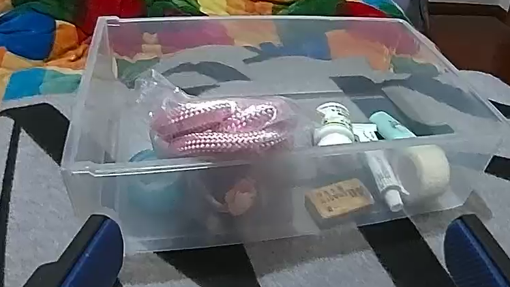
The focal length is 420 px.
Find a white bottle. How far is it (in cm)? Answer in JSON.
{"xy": [333, 124], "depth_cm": 29.0}
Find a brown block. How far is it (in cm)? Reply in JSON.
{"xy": [339, 199], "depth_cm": 22.9}
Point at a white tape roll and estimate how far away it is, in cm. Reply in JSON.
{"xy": [425, 170], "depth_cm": 23.5}
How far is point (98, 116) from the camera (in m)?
0.24
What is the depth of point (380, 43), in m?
0.36
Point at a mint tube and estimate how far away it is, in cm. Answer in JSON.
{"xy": [391, 124], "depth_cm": 32.4}
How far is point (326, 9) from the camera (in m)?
0.82
